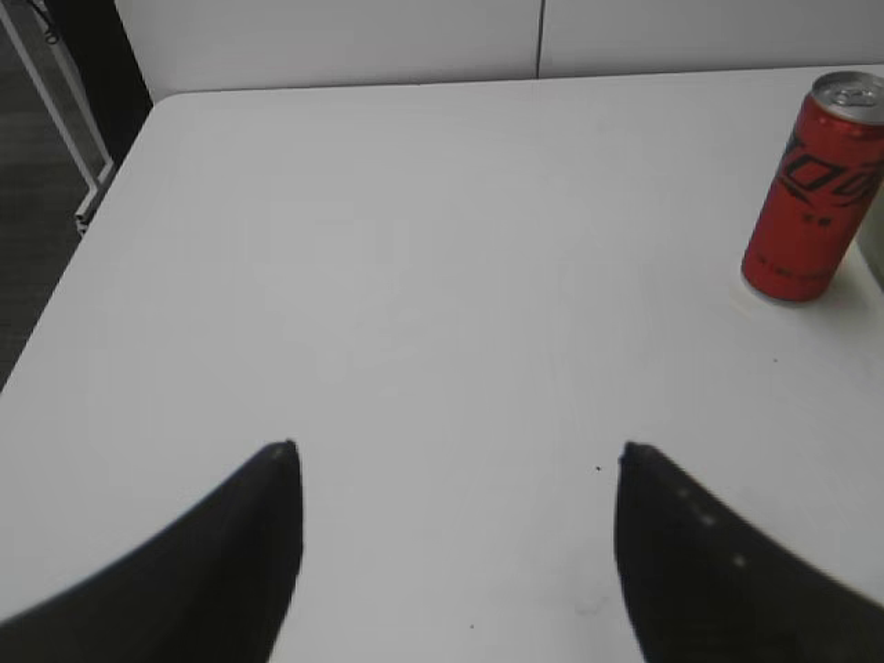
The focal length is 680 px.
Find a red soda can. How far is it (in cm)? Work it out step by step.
Position in the image: (815, 187)
Endpoints: (781, 300), (869, 74)
Apparent size = √((869 − 781)² + (300 − 74)²) = 243 px
True size ≈ 13.9 cm
Distance from the camera = focal length × true size ÷ apparent size = 680 × 13.9 ÷ 243 = 38.9 cm
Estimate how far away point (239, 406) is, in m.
0.411
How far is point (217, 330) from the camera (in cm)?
45.4
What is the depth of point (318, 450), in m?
0.387
